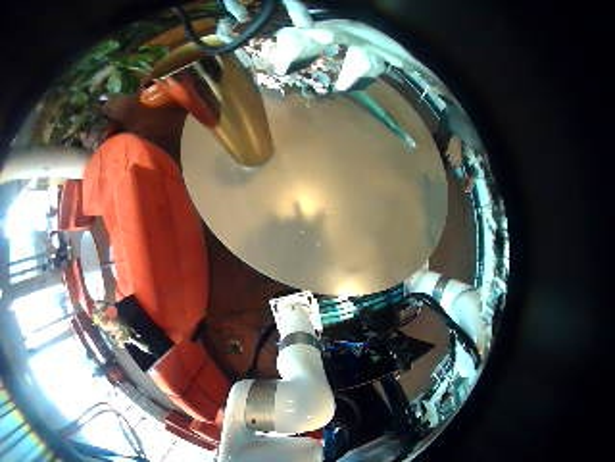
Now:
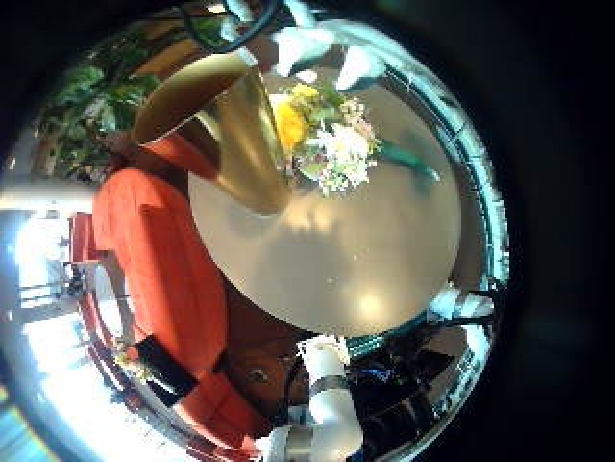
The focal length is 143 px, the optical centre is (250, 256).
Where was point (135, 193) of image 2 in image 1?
[128, 155]
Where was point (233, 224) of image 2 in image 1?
[219, 175]
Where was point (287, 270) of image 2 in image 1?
[265, 220]
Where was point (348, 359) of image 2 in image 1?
[320, 324]
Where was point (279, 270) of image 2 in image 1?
[257, 220]
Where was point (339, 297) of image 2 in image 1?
[312, 252]
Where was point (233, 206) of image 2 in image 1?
[221, 160]
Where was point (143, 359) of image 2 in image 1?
[121, 318]
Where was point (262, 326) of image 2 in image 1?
[241, 296]
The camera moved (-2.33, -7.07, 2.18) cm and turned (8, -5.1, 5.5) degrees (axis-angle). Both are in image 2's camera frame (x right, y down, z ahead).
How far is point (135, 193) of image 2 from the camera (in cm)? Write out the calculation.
In image 1: (128, 155)
Lens distortion: too large to triangulate
Depth by eye ≈ 89.7 cm
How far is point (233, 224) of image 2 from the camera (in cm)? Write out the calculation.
In image 1: (219, 175)
Lens distortion: too large to triangulate
Depth by eye ≈ 33.5 cm
